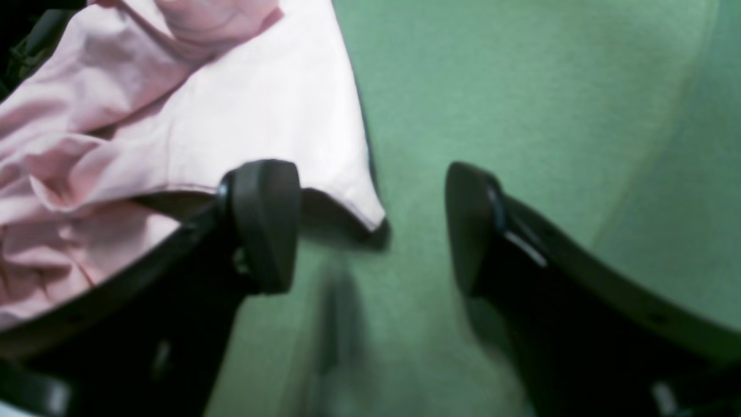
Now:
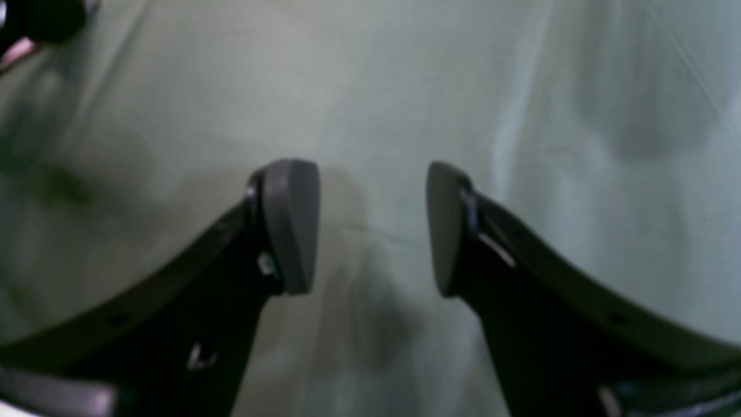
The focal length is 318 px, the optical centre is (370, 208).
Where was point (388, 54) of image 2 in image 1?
out of view
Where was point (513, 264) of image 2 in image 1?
on the gripper
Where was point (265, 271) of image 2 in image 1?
on the gripper
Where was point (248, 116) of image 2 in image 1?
out of view
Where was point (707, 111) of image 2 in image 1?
out of view
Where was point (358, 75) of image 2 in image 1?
out of view
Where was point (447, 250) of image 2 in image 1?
on the gripper
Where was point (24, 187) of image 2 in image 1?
out of view
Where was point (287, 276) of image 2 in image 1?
on the gripper
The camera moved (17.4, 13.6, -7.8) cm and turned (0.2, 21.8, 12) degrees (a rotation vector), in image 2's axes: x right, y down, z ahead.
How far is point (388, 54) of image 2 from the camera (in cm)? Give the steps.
Same point in image 1: out of view, so can't triangulate
Depth ≈ 17.8 cm
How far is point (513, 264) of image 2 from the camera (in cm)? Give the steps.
Same point in image 1: it moves with the camera, so can't triangulate
Depth ≈ 7.0 cm
